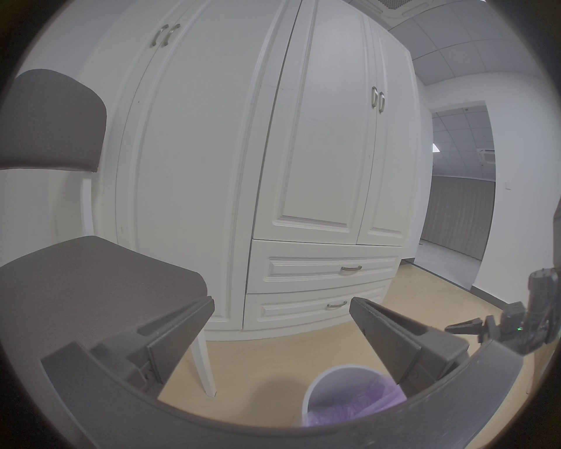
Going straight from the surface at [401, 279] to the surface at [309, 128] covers 66.9 in.
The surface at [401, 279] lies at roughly 49.6 in from the camera.
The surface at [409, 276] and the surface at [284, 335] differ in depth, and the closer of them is the surface at [284, 335].
